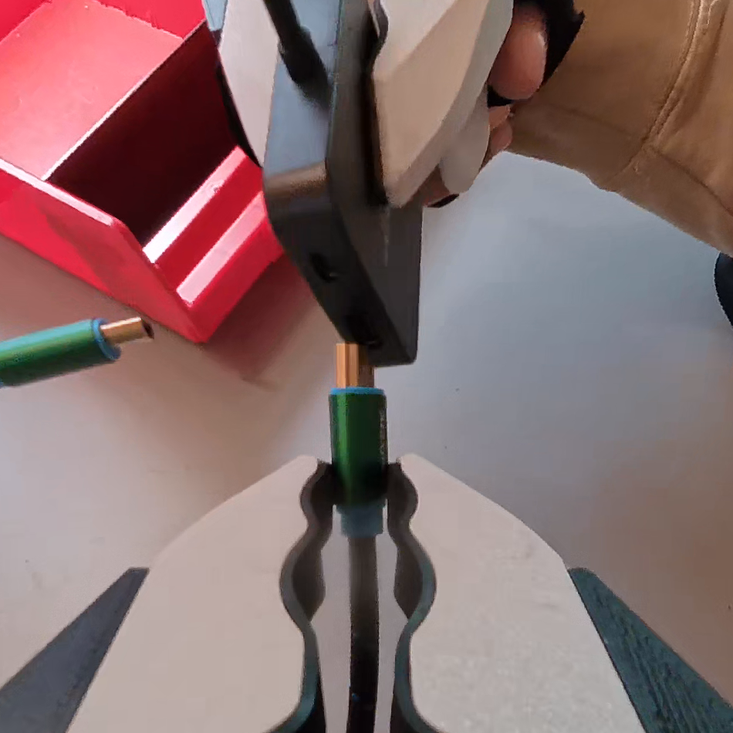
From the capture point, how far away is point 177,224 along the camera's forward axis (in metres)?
0.390

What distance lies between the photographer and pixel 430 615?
80mm

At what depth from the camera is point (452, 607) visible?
0.269 ft

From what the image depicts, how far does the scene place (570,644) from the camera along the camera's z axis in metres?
0.076

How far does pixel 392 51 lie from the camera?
144 mm

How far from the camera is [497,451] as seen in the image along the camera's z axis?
1.056ft

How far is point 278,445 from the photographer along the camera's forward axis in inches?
12.87

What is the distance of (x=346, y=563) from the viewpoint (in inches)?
11.49

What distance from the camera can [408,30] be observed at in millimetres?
146
